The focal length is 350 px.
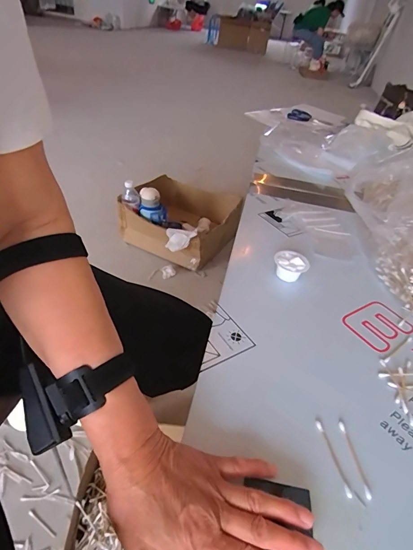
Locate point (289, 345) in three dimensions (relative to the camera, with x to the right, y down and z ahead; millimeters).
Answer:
(106, 91, 444)

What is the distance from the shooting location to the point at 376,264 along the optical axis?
594 mm

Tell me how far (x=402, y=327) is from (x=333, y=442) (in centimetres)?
22.7

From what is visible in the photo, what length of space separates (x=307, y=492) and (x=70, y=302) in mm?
267

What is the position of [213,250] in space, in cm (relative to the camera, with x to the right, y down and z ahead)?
(2.5, -9.2, 130.8)

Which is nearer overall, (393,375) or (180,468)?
(180,468)

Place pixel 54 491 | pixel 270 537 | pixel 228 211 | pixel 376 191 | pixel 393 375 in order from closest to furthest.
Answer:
1. pixel 270 537
2. pixel 393 375
3. pixel 54 491
4. pixel 376 191
5. pixel 228 211

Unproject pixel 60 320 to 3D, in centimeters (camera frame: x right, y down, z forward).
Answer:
(-11.5, 3.6, 27.2)

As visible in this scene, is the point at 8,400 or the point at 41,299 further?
the point at 8,400

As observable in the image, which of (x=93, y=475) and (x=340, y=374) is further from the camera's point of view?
(x=93, y=475)

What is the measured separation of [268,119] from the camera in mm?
1255

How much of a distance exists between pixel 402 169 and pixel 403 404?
1.516 feet

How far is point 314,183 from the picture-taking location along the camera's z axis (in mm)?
873

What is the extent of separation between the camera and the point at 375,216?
1.951 feet

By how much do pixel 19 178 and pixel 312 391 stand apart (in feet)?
1.156

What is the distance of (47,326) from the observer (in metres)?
0.272

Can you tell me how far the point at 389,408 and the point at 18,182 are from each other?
1.381ft

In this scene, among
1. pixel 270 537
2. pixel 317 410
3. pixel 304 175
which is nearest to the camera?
pixel 270 537

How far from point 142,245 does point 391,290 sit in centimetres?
95.3

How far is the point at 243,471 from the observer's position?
30.1 cm

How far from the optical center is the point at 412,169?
0.657 meters

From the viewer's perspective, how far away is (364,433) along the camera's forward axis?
1.181ft

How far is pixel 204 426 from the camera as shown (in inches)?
13.93
